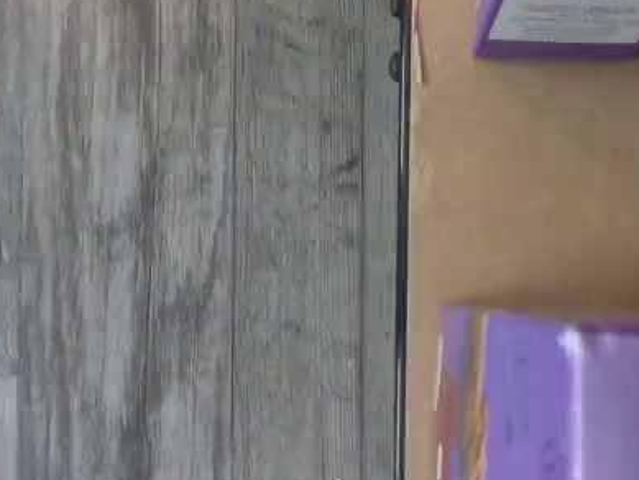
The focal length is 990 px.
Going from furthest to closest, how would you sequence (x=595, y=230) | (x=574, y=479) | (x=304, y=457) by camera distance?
(x=304, y=457)
(x=595, y=230)
(x=574, y=479)

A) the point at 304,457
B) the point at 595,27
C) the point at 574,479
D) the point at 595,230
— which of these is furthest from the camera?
the point at 304,457

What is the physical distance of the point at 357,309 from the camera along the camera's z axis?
0.36 meters

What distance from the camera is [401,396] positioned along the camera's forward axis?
0.31 meters

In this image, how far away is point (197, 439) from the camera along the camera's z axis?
364 millimetres

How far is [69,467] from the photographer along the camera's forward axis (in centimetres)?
36.6

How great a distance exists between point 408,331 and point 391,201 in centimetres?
8.1

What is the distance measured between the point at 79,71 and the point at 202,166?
0.06 metres

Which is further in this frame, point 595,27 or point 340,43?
point 340,43

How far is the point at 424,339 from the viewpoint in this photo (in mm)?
294

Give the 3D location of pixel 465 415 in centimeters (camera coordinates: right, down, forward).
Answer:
(2.8, 3.4, 19.1)

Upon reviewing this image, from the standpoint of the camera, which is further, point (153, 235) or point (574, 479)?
point (153, 235)

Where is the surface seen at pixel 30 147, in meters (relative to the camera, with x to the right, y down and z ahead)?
(-0.104, -0.033, 0.373)

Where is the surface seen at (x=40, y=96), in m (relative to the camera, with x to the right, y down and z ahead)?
(-0.100, -0.052, 0.374)

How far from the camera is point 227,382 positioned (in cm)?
36.5

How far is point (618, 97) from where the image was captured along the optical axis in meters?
0.29

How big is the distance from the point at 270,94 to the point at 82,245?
8.7 cm

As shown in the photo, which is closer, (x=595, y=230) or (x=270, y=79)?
(x=595, y=230)

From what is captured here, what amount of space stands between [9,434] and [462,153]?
0.20m

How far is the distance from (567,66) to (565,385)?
0.21 metres

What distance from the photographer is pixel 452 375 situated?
224 millimetres

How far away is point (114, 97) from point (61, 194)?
1.58 inches

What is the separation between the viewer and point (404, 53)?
0.30 meters
